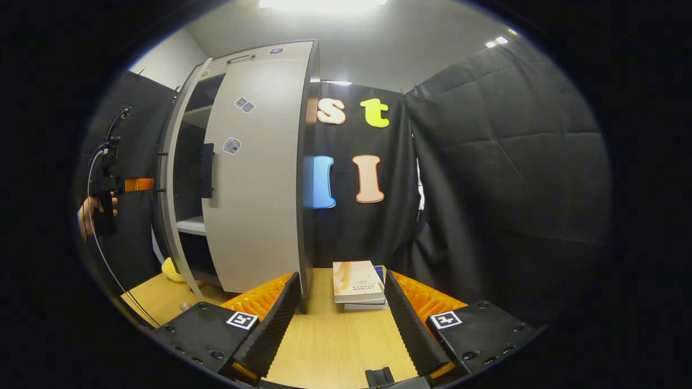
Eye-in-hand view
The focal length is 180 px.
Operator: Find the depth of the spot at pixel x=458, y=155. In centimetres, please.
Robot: roughly 68.1 centimetres
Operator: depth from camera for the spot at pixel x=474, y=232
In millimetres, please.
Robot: roughly 607 millimetres
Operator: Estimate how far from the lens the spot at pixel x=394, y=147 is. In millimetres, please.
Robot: roughly 1021 millimetres
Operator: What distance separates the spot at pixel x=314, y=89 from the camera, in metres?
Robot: roughly 0.492 metres
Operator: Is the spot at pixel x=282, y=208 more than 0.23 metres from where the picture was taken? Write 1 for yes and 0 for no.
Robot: 1
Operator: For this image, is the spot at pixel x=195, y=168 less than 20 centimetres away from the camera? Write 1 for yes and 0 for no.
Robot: 0
